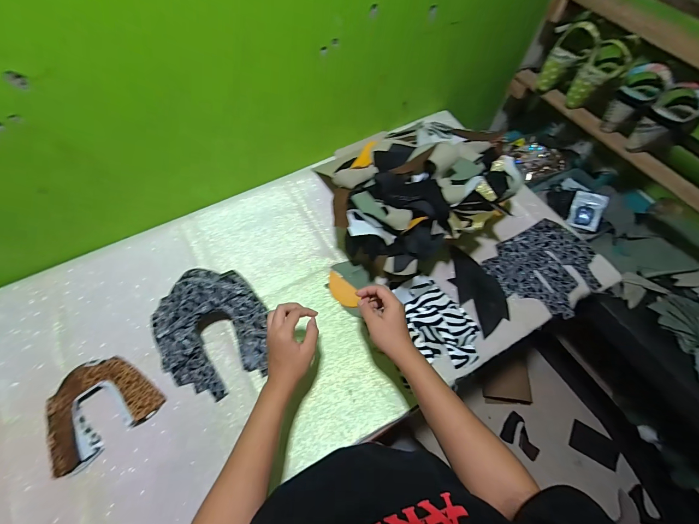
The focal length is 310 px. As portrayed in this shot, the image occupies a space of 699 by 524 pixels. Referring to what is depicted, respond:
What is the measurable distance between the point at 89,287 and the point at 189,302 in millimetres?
256

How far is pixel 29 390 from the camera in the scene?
0.536 meters

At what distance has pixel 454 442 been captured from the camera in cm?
37.7

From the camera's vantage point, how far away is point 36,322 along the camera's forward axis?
0.586 meters

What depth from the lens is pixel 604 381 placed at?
3.463ft

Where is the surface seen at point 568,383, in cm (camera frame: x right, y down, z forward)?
(90.4, 50.1, 129.2)

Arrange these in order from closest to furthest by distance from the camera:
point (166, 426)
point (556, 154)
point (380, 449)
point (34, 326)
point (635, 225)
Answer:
point (380, 449) → point (166, 426) → point (34, 326) → point (635, 225) → point (556, 154)

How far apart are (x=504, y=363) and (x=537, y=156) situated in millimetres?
814

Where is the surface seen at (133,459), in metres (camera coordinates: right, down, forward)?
(-0.347, 0.318, 0.503)

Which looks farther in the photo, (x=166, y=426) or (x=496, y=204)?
(x=496, y=204)

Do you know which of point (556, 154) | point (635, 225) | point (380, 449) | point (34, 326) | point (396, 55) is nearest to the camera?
point (380, 449)

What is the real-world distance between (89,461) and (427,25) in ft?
3.417

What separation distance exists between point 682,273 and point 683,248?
0.068 meters

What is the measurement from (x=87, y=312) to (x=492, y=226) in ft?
2.885

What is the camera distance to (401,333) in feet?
1.492

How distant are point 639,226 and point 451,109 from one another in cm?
57.9

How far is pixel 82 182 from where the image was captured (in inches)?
23.12

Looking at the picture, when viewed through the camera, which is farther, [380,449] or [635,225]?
[635,225]

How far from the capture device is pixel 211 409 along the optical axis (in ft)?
1.760

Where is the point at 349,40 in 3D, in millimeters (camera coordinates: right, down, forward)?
(-1, -449, 634)

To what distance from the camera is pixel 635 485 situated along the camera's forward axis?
1.099 metres

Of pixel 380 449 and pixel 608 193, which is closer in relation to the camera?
pixel 380 449

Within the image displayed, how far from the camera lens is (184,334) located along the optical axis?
0.542 metres
